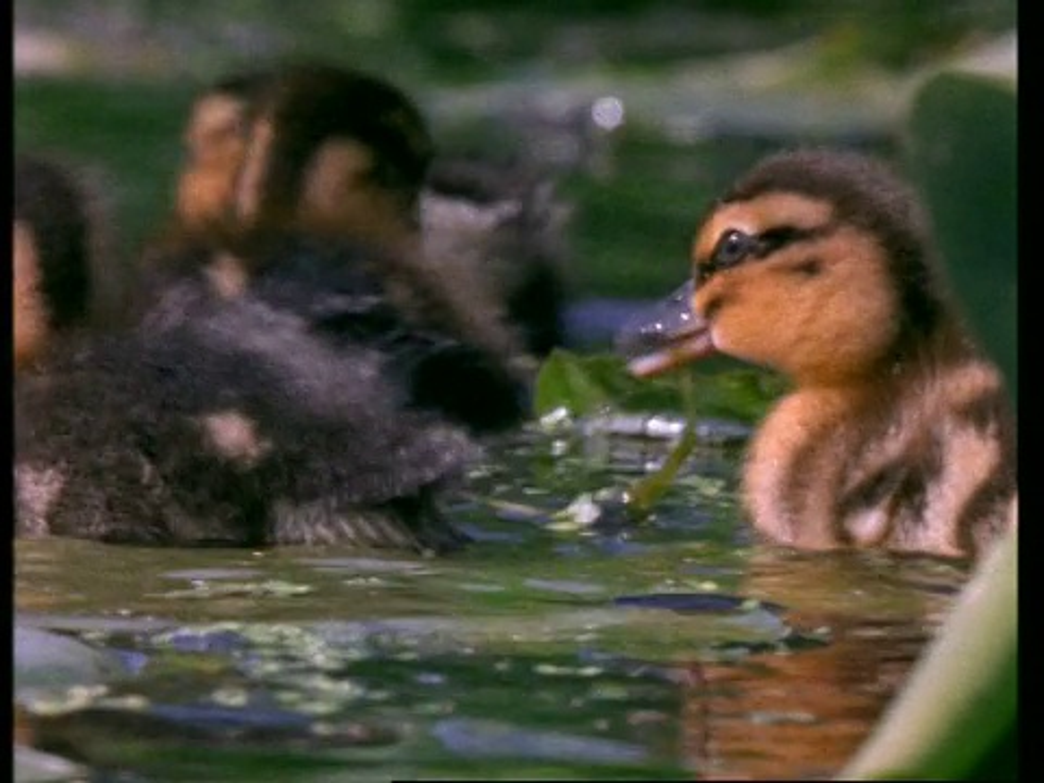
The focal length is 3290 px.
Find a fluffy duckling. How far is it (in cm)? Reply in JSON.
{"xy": [272, 377], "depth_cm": 57.9}
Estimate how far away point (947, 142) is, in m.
0.395
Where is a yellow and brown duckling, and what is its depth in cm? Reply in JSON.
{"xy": [847, 359], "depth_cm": 58.2}
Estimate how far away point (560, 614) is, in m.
0.515
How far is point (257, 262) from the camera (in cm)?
58.3
